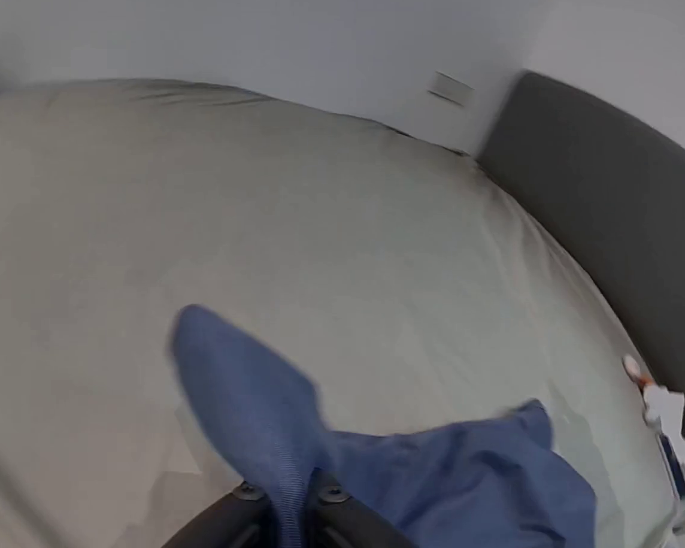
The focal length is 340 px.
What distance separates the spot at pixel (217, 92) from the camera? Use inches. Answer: 42.5
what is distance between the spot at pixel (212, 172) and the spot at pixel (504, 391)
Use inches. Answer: 22.9
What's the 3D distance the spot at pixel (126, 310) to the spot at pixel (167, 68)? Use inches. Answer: 45.8
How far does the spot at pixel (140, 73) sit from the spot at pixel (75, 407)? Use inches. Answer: 50.8
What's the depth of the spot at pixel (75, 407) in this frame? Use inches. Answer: 8.0
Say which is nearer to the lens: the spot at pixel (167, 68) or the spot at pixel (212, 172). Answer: spot at pixel (212, 172)
